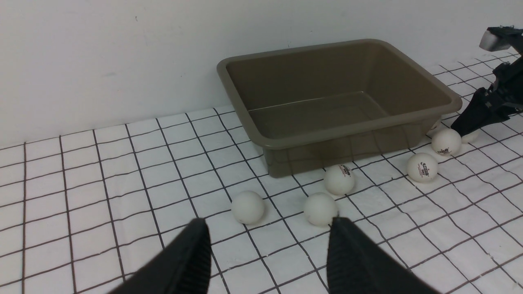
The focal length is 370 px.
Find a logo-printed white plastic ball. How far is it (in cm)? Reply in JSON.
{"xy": [445, 139], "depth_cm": 54.3}
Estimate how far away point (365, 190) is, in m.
0.501
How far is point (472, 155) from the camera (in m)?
0.564
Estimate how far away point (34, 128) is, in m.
0.549
